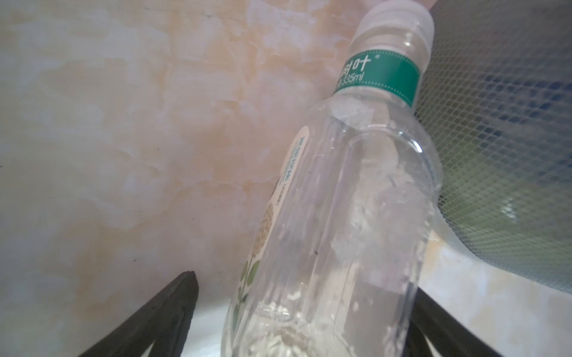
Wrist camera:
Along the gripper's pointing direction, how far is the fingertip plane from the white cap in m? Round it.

0.05 metres.

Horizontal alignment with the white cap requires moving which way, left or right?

Right.

